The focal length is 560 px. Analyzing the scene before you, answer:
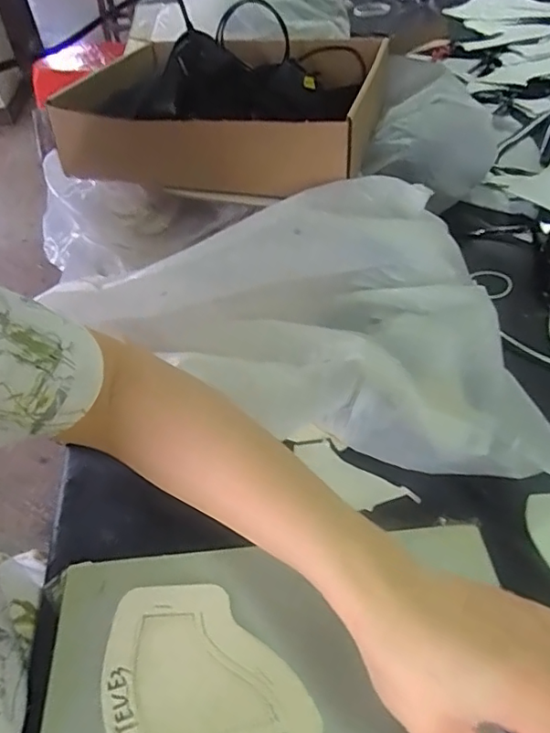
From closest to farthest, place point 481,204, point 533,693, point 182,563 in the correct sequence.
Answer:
point 533,693
point 182,563
point 481,204

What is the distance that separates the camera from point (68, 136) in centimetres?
59.0

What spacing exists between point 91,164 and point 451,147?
0.402 metres

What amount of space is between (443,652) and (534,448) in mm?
236

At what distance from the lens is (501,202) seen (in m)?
0.726

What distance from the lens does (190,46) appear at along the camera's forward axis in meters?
0.671

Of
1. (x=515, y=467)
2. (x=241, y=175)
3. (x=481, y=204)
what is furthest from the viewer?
(x=481, y=204)

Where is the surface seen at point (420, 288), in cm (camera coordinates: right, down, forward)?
(13.0, -6.9, 49.7)

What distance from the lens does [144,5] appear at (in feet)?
4.418

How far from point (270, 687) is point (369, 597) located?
4.85 inches

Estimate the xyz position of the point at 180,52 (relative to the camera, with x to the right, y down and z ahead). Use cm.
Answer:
(-11.5, -38.2, 68.1)

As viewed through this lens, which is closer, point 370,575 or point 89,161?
point 370,575

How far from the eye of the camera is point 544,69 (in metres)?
0.947

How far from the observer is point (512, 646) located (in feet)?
0.766

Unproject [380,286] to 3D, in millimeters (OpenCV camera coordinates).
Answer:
(95, -72, 502)

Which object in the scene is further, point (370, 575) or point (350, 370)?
point (350, 370)

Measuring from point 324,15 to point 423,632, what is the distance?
1.106 metres

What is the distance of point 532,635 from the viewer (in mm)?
244

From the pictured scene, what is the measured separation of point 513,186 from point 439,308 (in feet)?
1.198

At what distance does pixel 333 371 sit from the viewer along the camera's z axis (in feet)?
1.434

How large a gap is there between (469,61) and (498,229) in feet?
1.787

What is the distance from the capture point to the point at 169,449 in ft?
1.049
